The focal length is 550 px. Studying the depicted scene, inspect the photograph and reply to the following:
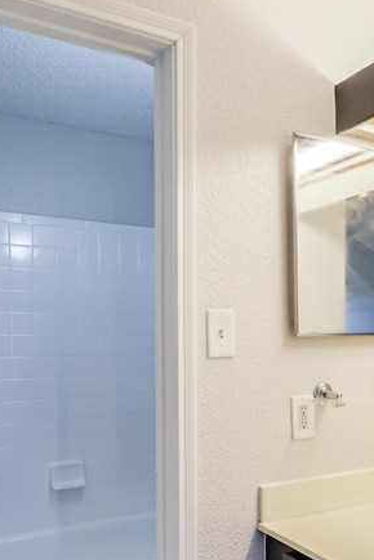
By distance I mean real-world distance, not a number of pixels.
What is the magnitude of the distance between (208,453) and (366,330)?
2.04 ft

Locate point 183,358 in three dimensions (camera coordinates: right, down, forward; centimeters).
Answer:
(0, 20, 137)

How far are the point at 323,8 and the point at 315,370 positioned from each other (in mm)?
1065

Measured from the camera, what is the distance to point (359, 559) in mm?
1144

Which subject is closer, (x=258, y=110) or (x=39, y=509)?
(x=258, y=110)

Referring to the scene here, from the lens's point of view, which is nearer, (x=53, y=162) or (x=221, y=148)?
(x=221, y=148)

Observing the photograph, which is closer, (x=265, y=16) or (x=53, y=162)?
(x=265, y=16)

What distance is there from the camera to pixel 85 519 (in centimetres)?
283

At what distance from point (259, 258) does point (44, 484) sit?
193 centimetres

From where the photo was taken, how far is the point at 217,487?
1.38m

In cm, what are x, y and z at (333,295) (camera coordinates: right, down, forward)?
(43, 5, 158)

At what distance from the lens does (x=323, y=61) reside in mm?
1652

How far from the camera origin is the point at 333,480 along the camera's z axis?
4.97 ft

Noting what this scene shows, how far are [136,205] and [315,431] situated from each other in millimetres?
1925

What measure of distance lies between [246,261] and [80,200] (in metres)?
1.71

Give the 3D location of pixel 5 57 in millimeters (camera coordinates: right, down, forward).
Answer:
(-685, -846, 2298)

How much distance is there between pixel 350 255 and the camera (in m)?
1.62

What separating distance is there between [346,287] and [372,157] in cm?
43

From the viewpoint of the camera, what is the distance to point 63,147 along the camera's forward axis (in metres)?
2.99

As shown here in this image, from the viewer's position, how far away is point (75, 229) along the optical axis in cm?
298

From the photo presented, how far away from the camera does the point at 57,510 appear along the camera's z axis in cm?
279

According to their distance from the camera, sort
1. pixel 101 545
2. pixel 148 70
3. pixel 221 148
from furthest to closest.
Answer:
pixel 101 545 > pixel 148 70 > pixel 221 148

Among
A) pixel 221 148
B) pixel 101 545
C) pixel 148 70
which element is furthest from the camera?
pixel 101 545
